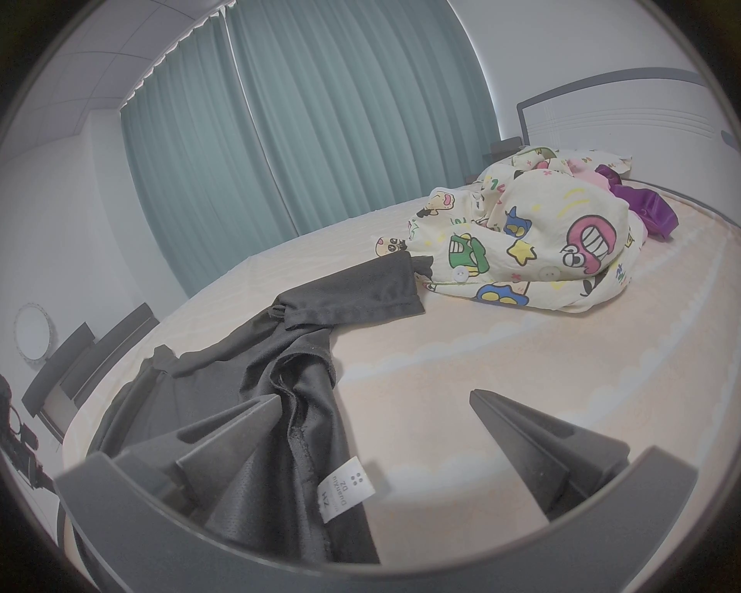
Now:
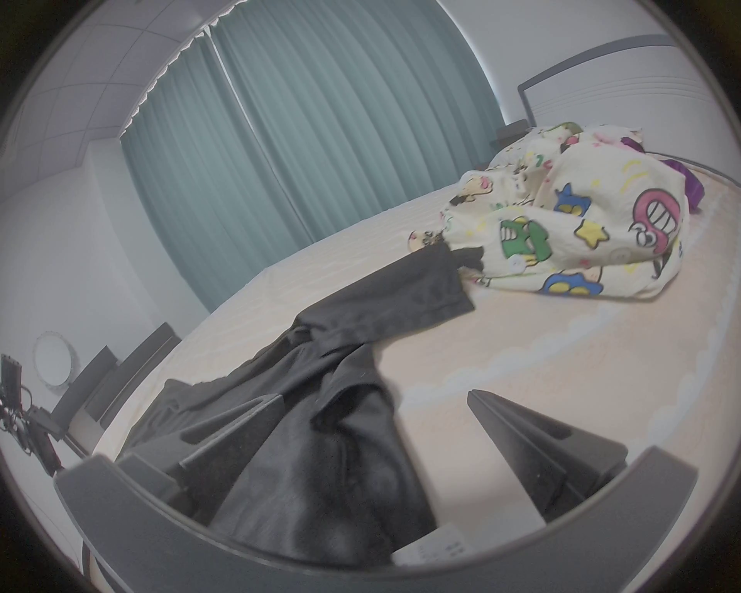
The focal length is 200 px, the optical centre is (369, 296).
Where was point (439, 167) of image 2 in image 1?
[430, 174]
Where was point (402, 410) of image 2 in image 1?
[341, 382]
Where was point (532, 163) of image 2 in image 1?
[488, 186]
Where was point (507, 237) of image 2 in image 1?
[455, 250]
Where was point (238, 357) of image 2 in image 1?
[216, 337]
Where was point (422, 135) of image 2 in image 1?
[416, 142]
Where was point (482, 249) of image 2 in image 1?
[432, 258]
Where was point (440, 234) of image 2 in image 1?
[403, 242]
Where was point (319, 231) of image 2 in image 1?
[306, 225]
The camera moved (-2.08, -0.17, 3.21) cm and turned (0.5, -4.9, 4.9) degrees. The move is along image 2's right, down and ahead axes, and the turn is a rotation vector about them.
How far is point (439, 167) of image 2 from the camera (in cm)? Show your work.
In image 1: (430, 174)
Lens distortion: too large to triangulate
Depth by eye ≈ 119.9 cm
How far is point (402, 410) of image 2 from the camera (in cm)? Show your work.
In image 1: (341, 382)
Lens distortion: too large to triangulate
Depth by eye ≈ 10.4 cm
